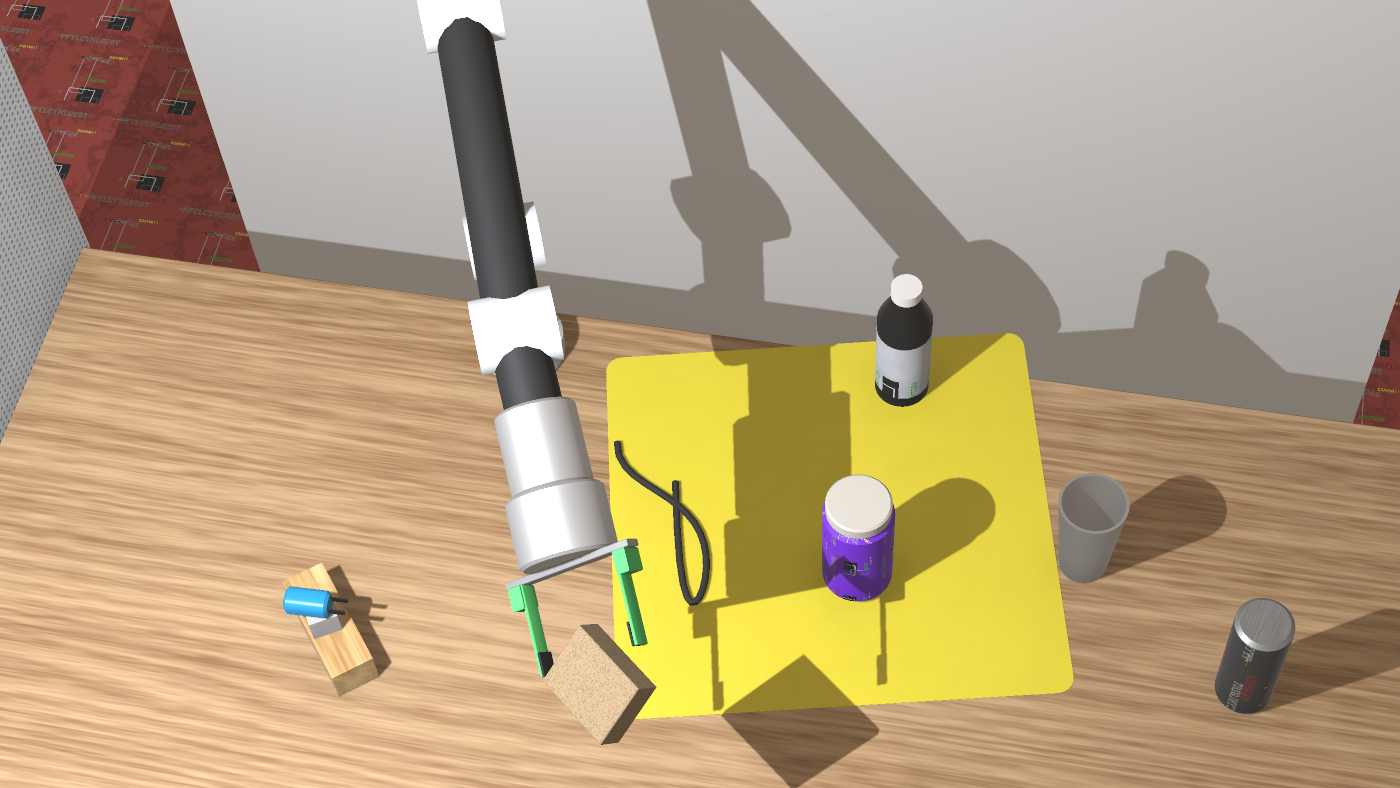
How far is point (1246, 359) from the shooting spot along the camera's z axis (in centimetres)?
289.3

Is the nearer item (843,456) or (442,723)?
(442,723)

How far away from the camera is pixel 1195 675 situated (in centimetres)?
219.8

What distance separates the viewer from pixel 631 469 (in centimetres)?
234.0

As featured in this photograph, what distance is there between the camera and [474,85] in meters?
2.041

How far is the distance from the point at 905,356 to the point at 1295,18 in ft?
1.767

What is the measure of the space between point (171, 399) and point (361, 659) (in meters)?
0.396

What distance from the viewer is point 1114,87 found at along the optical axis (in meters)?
2.531

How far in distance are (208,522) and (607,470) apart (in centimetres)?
39.8

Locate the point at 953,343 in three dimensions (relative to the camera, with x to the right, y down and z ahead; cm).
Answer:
(25.9, -5.2, 241.4)

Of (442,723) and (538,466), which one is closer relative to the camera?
(538,466)

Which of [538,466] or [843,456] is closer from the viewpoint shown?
[538,466]

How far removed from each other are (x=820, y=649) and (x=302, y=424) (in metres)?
0.582

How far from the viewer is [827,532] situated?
2173 mm

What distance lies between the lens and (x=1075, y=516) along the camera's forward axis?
2.239 m

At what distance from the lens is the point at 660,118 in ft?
8.946

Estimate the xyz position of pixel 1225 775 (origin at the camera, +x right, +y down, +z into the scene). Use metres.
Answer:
(0.477, 0.346, 2.141)
